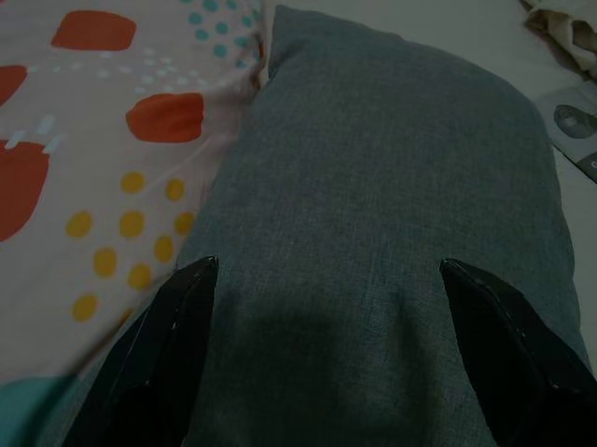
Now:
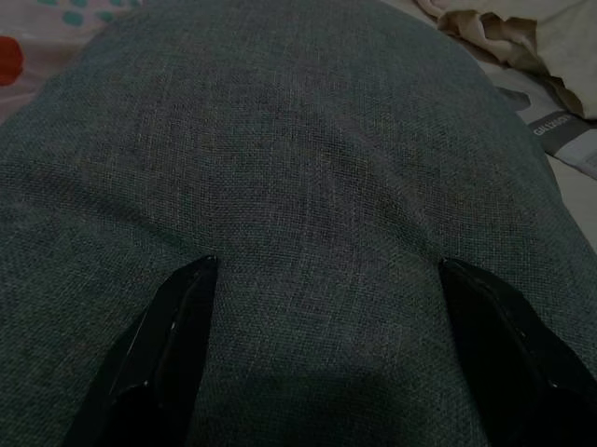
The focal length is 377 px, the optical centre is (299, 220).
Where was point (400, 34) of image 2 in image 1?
[490, 132]
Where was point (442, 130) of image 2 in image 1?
[506, 234]
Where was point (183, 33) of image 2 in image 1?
[340, 137]
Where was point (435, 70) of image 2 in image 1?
[510, 172]
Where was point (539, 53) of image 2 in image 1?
out of view
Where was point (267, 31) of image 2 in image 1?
[396, 136]
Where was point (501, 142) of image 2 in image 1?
[544, 243]
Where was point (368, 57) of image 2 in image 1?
[465, 162]
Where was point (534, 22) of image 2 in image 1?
out of view
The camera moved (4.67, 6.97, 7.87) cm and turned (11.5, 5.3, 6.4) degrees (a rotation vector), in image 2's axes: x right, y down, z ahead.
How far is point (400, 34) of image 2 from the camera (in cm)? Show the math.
Same point in image 1: (490, 132)
Lens distortion: small
Corrected for the turn = (490, 132) rotated by (-11.5, -5.3, -6.4) degrees = (437, 194)
Parallax in y = 194 - 34 = 160 px
Pixels from centre = 194 - 220 = -26 px
Depth = (focal length * move down - pixels from centre * move ahead) / parallax = (377 * 6.97 - (-26) * 7.87) / 160 = (2627.69 - (-204.62)) / 160 = 2832.31 / 160 = 17.7 cm
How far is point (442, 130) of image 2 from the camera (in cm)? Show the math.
Same point in image 1: (506, 234)
Lens distortion: small
Corrected for the turn = (506, 234) rotated by (-11.5, -5.3, -6.4) degrees = (471, 288)
Parallax in y = 288 - 130 = 158 px
Pixels from centre = 288 - 220 = 68 px
Depth = (focal length * move down - pixels from centre * move ahead) / parallax = (377 * 6.97 - 68 * 7.87) / 158 = (2627.69 - 535.16) / 158 = 2092.53 / 158 = 13.2 cm
